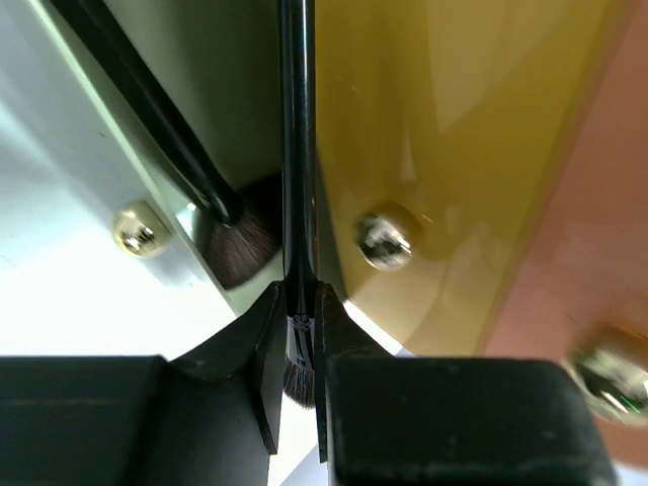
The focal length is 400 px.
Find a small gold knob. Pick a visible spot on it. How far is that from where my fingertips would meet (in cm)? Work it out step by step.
Where the fingertips would meet: pixel (302, 291), depth ≈ 14.9 cm
Small gold knob: pixel (385, 238), depth ≈ 13.4 cm
Ahead = object depth - fingertip depth = 13.4 - 14.9 = -1.5 cm
Right of the fingertips ≈ 2.8 cm
Down from the fingertips ≈ -2.0 cm
Straight-line distance = √(ahead² + right² + down²) = √((-1.5)² + 2.8² + (-2.0)²) = 3.8 cm
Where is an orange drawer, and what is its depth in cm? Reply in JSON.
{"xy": [597, 203], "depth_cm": 8.1}
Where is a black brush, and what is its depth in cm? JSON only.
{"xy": [296, 152], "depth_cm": 11.3}
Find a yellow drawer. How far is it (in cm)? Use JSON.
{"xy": [456, 132], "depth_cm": 9.6}
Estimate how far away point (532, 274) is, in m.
0.11
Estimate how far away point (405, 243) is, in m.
0.13
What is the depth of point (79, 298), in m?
0.23
